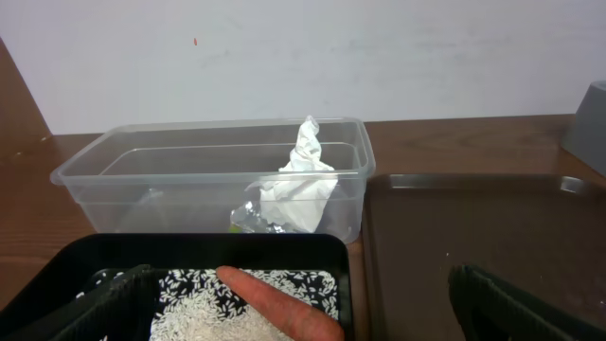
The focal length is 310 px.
Q: Along the tool's pointing axis, how far past the tip is the carrot at [295, 317]? (in cm) A rough figure will do.
A: 9
Q: what correction lines the end effector up with the carrot at [295, 317]? horizontal and vertical
(in cm) A rough figure will do.
A: left by 1, then down by 13
Q: Can you see if the large brown serving tray at [518, 225] is left of the fingertips?
A: no
